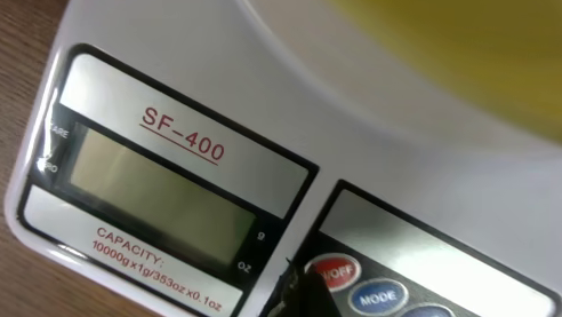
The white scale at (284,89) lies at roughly 3.5 in from the camera.
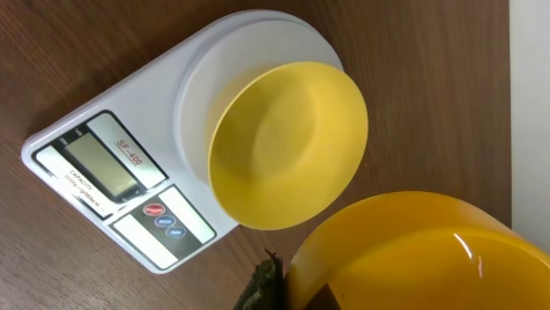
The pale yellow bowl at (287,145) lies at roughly 11.6 in from the camera.
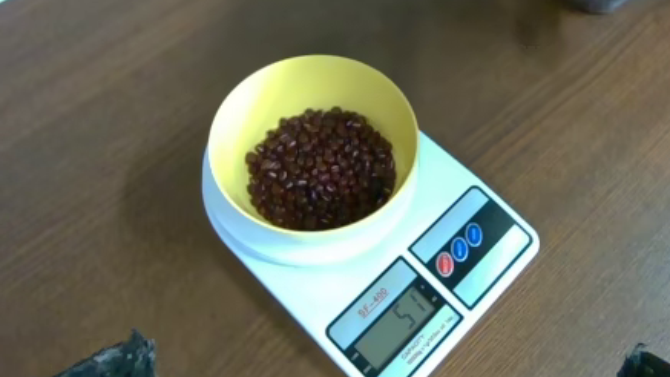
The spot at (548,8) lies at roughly 17.2 in from the camera.
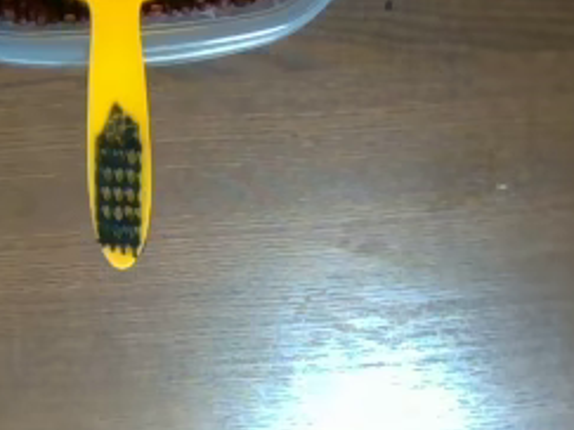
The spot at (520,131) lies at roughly 15.3 in from the camera.
